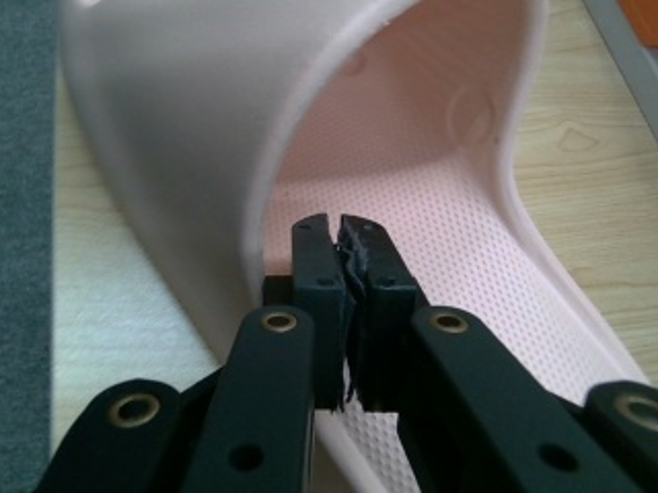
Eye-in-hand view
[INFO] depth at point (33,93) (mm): 819
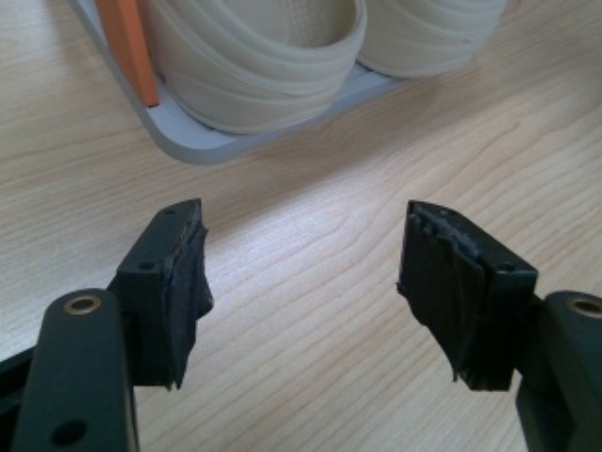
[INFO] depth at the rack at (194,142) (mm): 179
